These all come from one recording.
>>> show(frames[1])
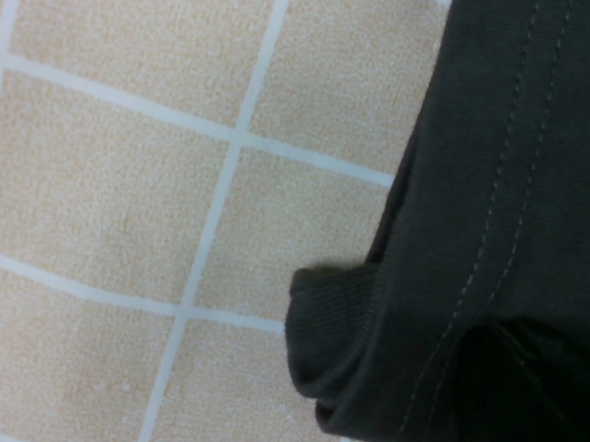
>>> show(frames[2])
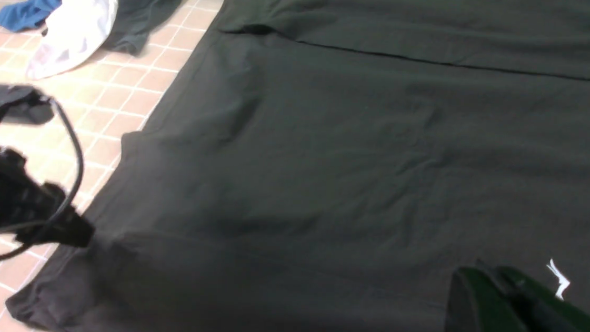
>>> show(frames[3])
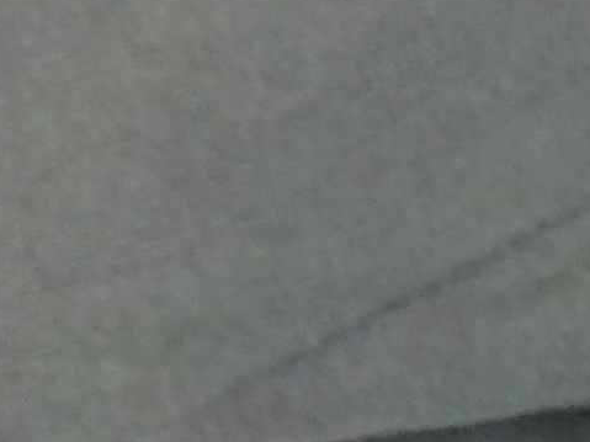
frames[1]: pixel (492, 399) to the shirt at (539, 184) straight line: 4.3 cm
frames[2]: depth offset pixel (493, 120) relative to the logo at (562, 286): 10.0 cm
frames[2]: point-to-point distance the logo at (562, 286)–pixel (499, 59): 23.6 cm
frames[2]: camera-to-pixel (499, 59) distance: 46.8 cm
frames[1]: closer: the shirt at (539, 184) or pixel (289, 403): The shirt at (539, 184)
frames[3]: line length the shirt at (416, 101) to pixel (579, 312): 2.8 cm
